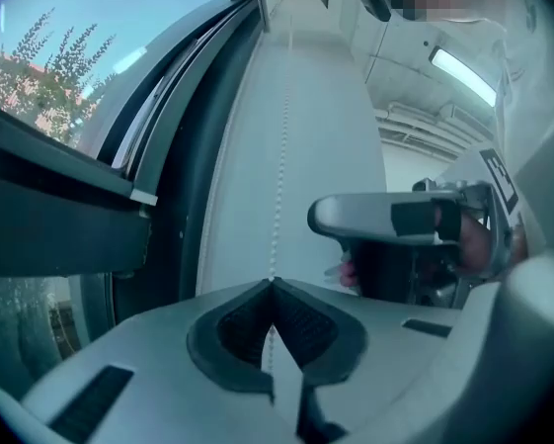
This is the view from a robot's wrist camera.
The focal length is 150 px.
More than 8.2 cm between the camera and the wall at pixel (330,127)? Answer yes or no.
yes
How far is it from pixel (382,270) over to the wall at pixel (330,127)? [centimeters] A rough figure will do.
About 20 cm apart.
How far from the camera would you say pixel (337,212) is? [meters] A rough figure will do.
The camera is 0.09 m from pixel (337,212).
